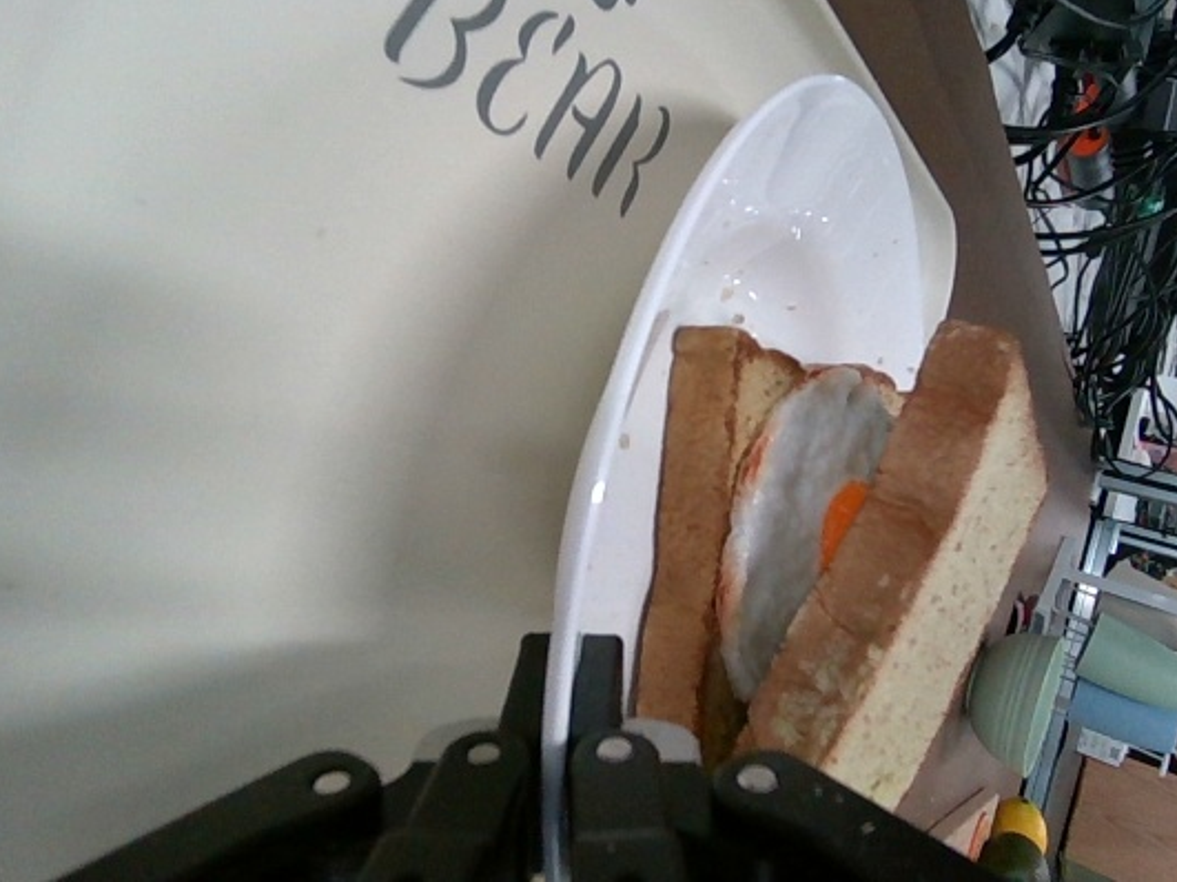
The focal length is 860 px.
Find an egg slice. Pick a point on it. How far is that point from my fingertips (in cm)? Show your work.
Where the fingertips would meet: at (569, 684), depth ≈ 16.4 cm
Egg slice: at (805, 517), depth ≈ 19.4 cm
Forward = object depth − fingertip depth = 19.4 − 16.4 = 3.0 cm
Right of the fingertips ≈ 5.1 cm
Down from the fingertips ≈ -2.7 cm
Straight-line distance = √(forward² + right² + down²) = √(3.0² + 5.1² + (-2.7)²) = 6.5 cm
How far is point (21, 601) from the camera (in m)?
0.11
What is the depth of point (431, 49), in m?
0.15
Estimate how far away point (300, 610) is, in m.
0.15
